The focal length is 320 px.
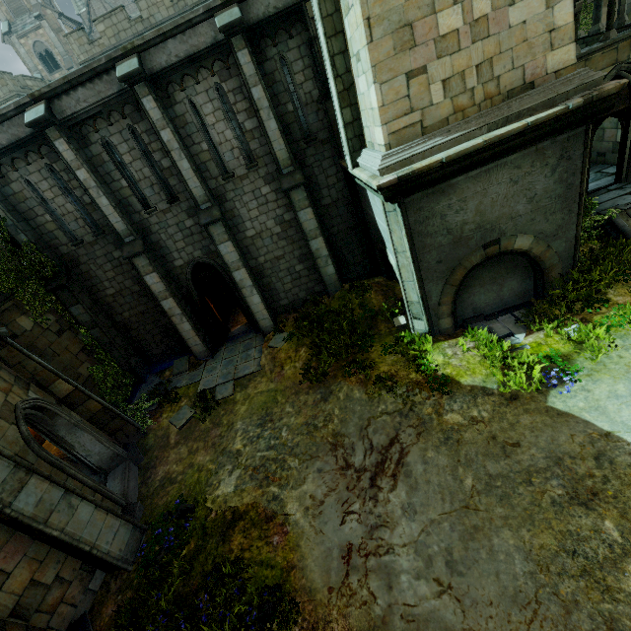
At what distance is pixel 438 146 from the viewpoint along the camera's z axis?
23.0 feet

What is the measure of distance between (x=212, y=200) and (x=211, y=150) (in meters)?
1.66

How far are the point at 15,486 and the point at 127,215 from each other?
896 centimetres

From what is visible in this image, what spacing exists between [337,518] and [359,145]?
939cm

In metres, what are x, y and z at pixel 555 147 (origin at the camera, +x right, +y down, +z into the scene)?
(5.47, -3.83, 7.18)

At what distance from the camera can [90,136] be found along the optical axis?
411 inches

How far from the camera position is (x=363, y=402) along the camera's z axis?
8.74m

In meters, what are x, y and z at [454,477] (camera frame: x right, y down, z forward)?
(2.90, 3.39, 6.59)

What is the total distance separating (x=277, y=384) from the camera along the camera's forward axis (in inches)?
434

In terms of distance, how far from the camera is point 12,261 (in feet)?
37.9

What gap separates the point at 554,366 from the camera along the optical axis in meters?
7.64

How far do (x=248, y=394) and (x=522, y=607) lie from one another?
28.5ft

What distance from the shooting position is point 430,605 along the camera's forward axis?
5188 millimetres

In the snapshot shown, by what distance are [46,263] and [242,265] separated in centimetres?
722

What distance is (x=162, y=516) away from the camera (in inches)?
328

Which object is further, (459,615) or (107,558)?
(107,558)

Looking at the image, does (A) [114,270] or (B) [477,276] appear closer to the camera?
(B) [477,276]

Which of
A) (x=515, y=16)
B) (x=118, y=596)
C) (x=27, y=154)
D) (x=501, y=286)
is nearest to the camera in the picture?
(x=515, y=16)

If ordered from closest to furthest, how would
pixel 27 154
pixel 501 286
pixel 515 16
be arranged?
pixel 515 16 < pixel 501 286 < pixel 27 154

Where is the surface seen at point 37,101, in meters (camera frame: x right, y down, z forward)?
(-8.45, -6.53, 9.60)

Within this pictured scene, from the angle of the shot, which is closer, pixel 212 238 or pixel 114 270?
pixel 212 238

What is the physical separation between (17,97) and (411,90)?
2739 centimetres

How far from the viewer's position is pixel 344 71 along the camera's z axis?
795 centimetres
